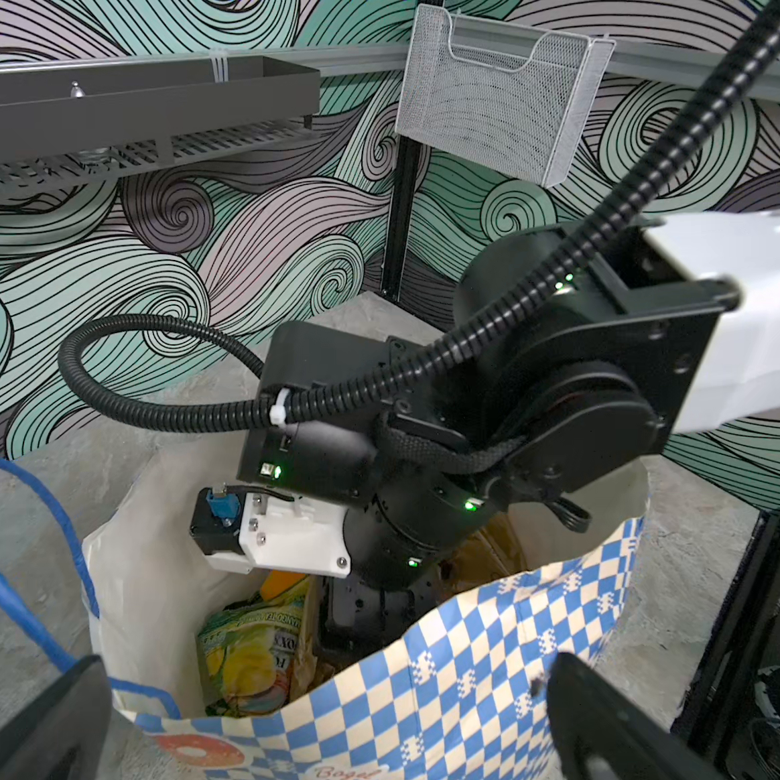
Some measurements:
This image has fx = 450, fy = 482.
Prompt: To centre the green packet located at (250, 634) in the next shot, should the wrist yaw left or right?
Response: Left.

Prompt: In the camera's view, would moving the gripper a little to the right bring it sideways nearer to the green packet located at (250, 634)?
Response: No.

